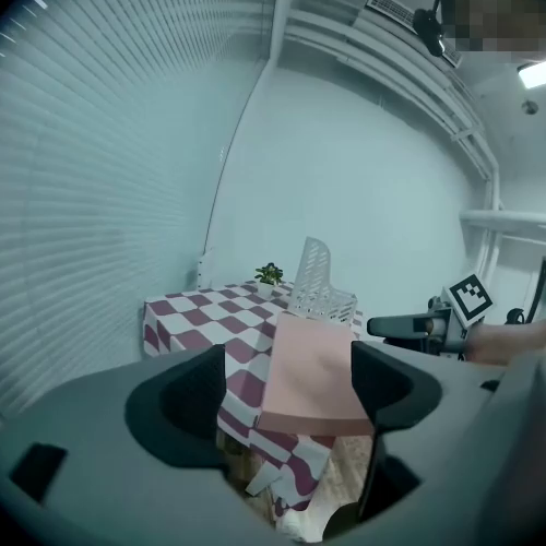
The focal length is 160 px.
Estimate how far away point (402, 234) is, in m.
1.031
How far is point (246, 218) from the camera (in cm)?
105.0
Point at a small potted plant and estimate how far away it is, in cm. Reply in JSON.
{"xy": [270, 275], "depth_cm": 71.2}
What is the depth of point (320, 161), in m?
0.988
